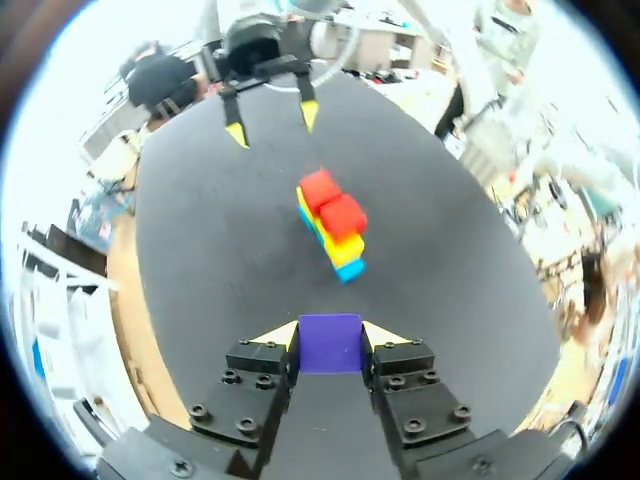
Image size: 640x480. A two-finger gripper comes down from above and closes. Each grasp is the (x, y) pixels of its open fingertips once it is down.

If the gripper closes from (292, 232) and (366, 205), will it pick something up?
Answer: Yes

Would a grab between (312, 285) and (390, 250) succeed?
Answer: No

